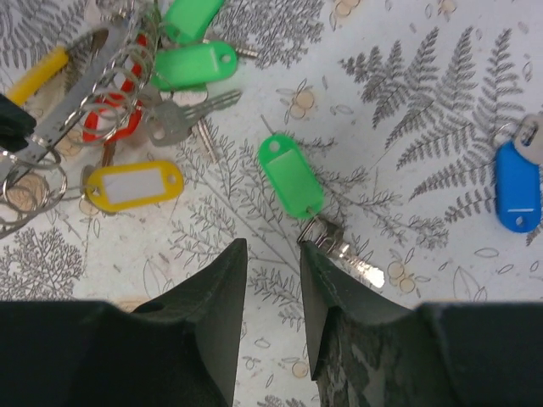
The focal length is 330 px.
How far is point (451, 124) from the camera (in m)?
0.18
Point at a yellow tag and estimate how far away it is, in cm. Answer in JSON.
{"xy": [115, 188], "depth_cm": 15.7}
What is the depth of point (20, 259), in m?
0.19
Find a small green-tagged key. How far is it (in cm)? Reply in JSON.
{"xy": [287, 170], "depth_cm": 17.8}
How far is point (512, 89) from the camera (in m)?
0.17
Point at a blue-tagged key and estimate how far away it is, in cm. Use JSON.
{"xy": [517, 175], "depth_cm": 17.1}
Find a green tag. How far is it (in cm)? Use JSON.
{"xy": [187, 17], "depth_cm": 17.7}
